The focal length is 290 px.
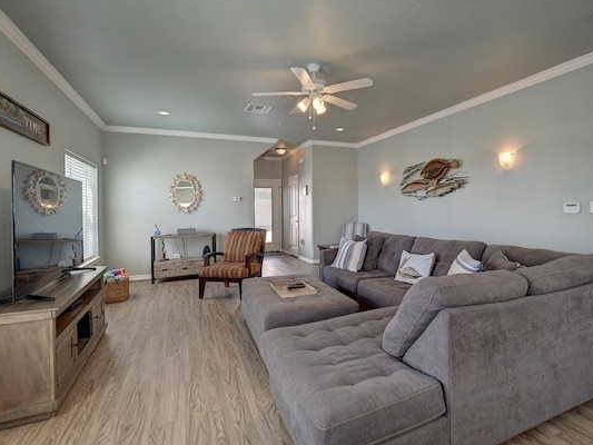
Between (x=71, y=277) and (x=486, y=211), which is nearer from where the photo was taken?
(x=71, y=277)

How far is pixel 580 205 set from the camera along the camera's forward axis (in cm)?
287

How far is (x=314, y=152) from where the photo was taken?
644 centimetres

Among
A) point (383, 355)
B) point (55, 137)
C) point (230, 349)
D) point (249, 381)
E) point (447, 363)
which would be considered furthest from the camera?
point (55, 137)

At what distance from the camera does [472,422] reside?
127 centimetres

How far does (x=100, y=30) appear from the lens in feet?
8.32

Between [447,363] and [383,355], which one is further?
[383,355]

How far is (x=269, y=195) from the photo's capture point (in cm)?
871

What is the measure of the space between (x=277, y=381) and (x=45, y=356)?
1.40m

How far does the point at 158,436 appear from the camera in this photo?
164cm

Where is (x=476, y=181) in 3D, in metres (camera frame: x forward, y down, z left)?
(3.99, -0.57, -2.55)

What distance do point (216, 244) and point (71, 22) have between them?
12.8 ft

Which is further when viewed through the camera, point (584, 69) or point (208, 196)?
point (208, 196)

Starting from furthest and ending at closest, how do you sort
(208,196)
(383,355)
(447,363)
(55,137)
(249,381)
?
1. (208,196)
2. (55,137)
3. (249,381)
4. (383,355)
5. (447,363)

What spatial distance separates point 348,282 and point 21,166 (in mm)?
2958

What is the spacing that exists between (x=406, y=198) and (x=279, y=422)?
14.4 ft

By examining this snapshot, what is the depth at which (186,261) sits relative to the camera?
525 centimetres

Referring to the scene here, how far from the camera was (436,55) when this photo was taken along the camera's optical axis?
2.82m

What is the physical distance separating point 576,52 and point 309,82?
2.62m

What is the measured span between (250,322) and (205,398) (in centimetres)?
84

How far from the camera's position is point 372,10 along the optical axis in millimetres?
2206

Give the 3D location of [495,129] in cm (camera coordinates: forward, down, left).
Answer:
(370, -122, -262)

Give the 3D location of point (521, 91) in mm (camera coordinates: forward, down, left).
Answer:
(3369, -1568, -2706)
